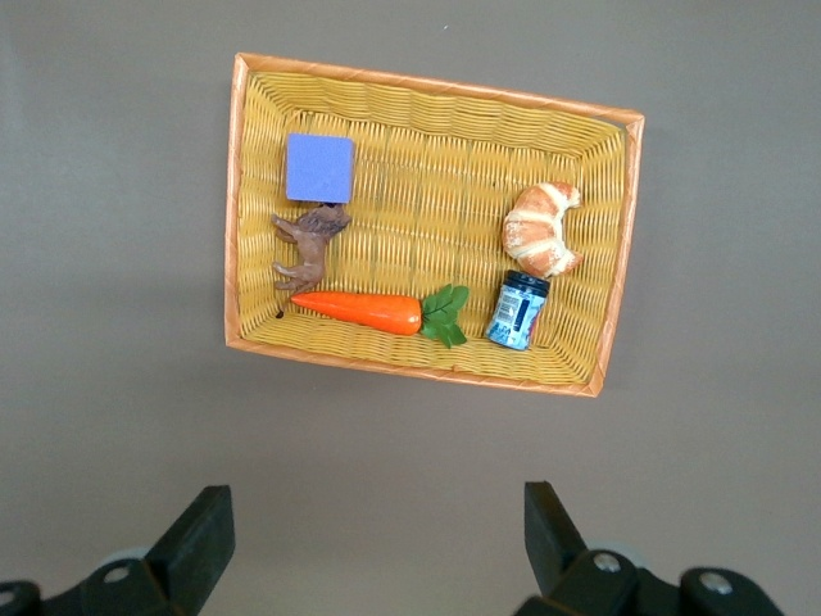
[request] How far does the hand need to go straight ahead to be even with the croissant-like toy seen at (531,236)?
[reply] 34.8 cm
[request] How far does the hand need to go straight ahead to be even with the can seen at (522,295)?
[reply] 35.2 cm
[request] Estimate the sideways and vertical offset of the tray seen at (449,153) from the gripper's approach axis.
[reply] right by 5.3 cm, then up by 18.3 cm
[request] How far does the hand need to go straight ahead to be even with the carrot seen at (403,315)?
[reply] 37.0 cm
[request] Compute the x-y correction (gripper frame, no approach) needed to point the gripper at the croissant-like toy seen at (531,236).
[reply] right by 13.3 cm, then up by 9.4 cm
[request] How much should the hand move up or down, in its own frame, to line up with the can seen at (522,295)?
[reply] up by 3.4 cm
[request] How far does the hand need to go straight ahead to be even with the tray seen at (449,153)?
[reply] 39.0 cm
